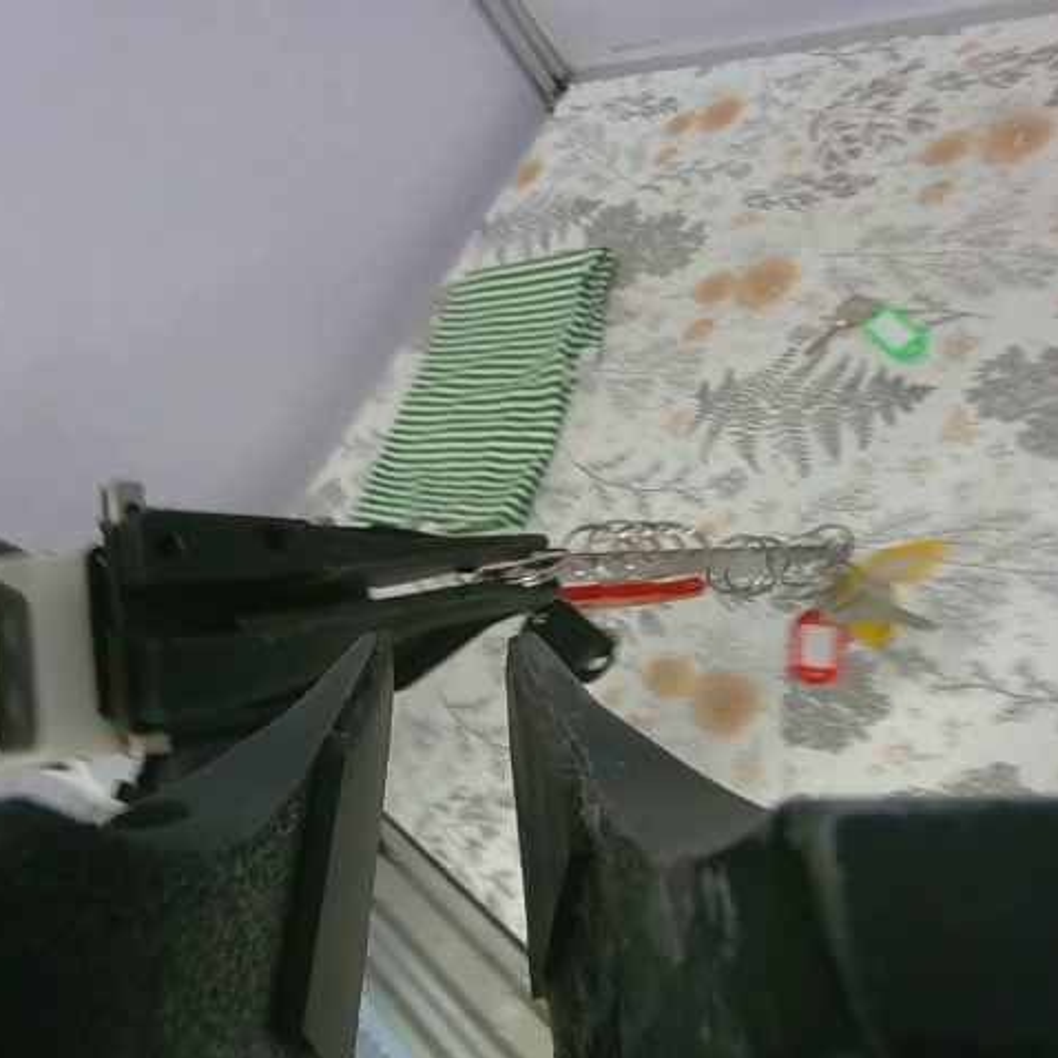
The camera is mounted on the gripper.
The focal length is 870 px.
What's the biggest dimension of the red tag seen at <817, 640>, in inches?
The physical length of the red tag seen at <817, 640> comes to roughly 1.7 in.
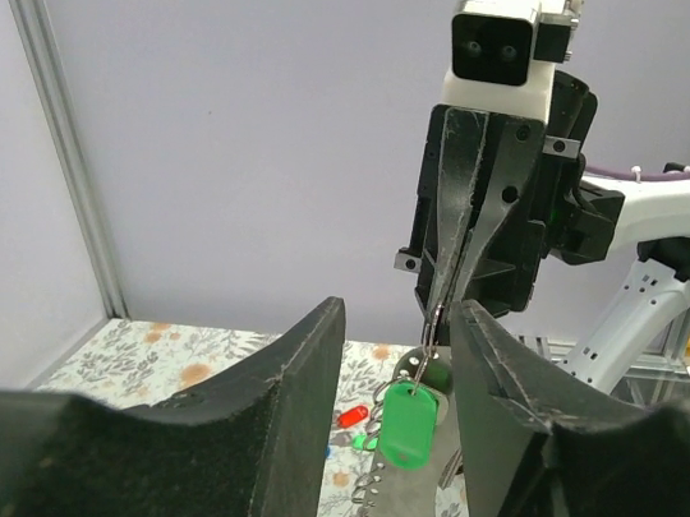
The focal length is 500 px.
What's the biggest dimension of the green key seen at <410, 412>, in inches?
The physical length of the green key seen at <410, 412> comes to roughly 1.2 in.
